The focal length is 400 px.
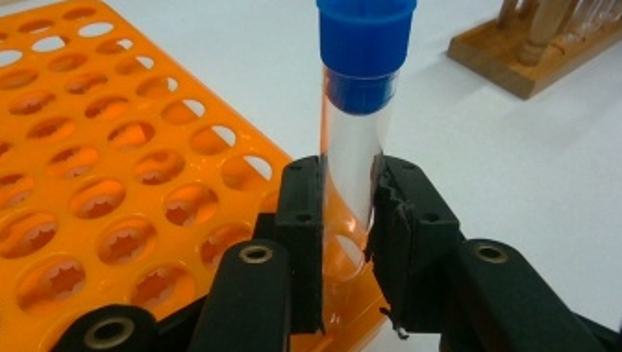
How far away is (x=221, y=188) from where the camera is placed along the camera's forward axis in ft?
0.46

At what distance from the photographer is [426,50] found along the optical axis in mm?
301

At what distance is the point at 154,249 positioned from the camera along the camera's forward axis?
12.2 cm

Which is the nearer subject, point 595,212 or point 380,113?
point 380,113

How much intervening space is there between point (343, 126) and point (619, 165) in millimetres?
226

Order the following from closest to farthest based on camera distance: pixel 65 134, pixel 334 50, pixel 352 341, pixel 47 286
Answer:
pixel 334 50, pixel 352 341, pixel 47 286, pixel 65 134

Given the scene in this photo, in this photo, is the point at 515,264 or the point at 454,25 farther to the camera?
the point at 454,25

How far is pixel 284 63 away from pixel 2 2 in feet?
0.93

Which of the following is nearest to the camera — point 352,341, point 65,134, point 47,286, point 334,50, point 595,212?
point 334,50

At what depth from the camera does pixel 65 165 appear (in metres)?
0.15

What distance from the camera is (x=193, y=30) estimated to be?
0.31 meters

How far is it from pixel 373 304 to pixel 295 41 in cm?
24.7

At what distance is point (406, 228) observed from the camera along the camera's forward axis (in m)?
0.08

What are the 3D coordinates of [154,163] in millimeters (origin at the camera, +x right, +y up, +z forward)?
(-58, 4, 148)

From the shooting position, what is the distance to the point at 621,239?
0.19 meters

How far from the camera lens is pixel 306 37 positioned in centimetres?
30.7

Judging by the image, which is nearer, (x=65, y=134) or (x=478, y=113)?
(x=65, y=134)

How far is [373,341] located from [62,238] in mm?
114

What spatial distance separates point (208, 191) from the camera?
0.14 metres

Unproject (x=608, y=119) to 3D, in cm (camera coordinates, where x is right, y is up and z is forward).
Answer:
(18.8, 3.6, 25.2)

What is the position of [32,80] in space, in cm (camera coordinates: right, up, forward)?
(-12.6, 4.3, 18.1)

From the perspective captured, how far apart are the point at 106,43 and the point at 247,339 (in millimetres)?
199

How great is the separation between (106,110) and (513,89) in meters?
0.24
